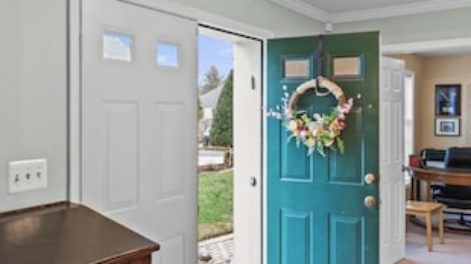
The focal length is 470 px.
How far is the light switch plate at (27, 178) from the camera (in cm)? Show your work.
Endpoints: (7, 175), (47, 175)
Actual size ≈ 16.3 cm
Size in the image = 47 - 7 = 40 px
Depth = focal length * actual size / size in the image = 470 * 16.3 / 40 = 191.5 cm
